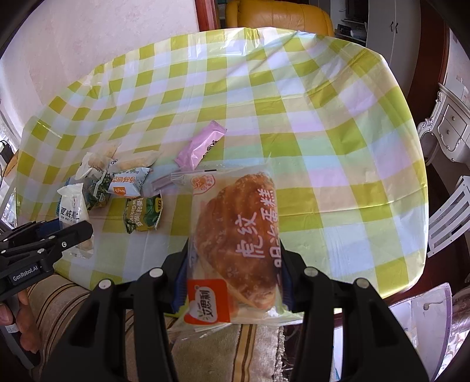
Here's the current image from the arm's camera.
Which sits closer to the camera, the pink packet seen at (x=201, y=145) or the orange-and-white packet seen at (x=126, y=184), in this frame?
the orange-and-white packet
Next, the distance between the pink packet seen at (x=201, y=145) and the green packet seen at (x=144, y=216). I need it in centimetres.
12.1 cm
What's the grasp width for the pink packet seen at (x=201, y=145), in centimetres?
2.9 cm
Need depth of the green packet seen at (x=144, y=216) from the camera. I need it in centimetres.
18.6 cm
